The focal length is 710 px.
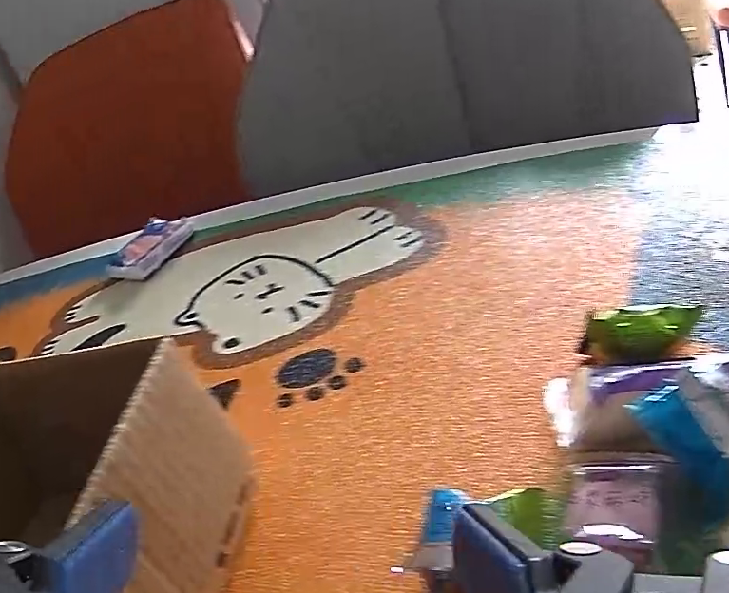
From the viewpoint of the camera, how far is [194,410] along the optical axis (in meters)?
0.288

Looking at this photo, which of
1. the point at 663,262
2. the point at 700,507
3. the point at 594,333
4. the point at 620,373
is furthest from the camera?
the point at 663,262

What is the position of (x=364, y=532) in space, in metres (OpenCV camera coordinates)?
(0.001, 0.105, 0.304)

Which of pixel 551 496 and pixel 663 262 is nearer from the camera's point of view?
pixel 551 496

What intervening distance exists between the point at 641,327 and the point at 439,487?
11.7 centimetres

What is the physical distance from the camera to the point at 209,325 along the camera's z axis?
48.3cm

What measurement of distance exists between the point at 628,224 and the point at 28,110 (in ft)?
2.988

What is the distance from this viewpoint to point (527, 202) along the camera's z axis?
18.92 inches

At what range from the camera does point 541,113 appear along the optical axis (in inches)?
27.11

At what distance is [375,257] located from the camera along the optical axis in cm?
48.6

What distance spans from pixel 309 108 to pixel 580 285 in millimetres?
420

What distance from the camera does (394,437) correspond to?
346 millimetres

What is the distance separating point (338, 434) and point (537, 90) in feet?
1.528

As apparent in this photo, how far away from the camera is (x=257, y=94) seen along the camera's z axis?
28.21 inches

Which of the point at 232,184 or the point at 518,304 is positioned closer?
the point at 518,304

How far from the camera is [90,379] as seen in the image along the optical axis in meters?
0.315

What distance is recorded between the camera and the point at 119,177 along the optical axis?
98.8 centimetres

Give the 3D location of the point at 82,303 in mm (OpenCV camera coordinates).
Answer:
(-243, 4, 581)

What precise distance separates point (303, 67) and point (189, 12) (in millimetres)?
296

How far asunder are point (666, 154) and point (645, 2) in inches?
8.19

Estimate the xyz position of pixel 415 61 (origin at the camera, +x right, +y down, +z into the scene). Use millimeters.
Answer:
(57, -247, 720)

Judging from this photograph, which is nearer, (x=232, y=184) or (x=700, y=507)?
(x=700, y=507)

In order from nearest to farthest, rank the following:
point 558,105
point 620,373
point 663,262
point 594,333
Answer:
1. point 620,373
2. point 594,333
3. point 663,262
4. point 558,105
